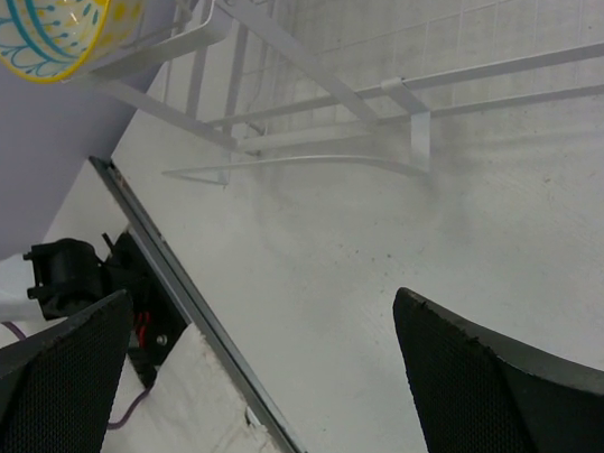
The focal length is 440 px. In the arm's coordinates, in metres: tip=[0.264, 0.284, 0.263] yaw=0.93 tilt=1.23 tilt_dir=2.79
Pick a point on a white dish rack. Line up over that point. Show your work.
White dish rack: at (334, 25)
Spot straight below the gripper: (472, 321)
Error right in the picture ≈ -0.104 m
Error up in the picture ≈ 0.318 m
Picture right, in the arm's axes = (cos(yaw), sin(yaw)) = (cos(0.93), sin(0.93)) = (0.598, 0.802)
Picture up, in the arm's axes = (-sin(yaw), cos(yaw)) = (-0.802, 0.598)
Move = error right × picture right + error up × picture up = -0.104 × (0.598, 0.802) + 0.318 × (-0.802, 0.598) = (-0.317, 0.107) m
Target = tip + move = (0.264, 0.284) + (-0.317, 0.107) = (-0.053, 0.391) m
Distance to move = √((-0.317)² + 0.107²) = 0.335 m
Lined up before the move (within 0.02 m)? 0.335 ≥ 0.02, so no
